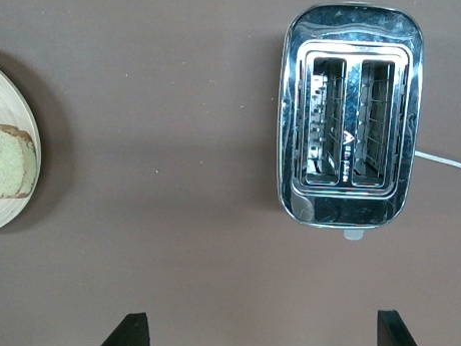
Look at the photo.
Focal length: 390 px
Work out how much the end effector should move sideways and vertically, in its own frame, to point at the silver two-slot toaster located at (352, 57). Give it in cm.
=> 8.1 cm to the right, 15.7 cm up
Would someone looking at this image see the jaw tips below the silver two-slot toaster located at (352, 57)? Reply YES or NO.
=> YES
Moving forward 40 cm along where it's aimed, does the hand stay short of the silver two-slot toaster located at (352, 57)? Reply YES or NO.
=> NO
